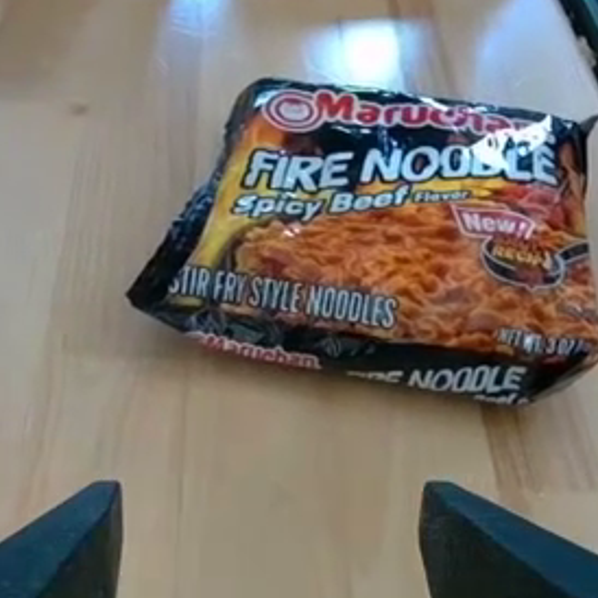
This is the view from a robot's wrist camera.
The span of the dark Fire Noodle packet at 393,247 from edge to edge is 12.9 cm.
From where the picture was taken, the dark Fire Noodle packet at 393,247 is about 21.6 cm away.
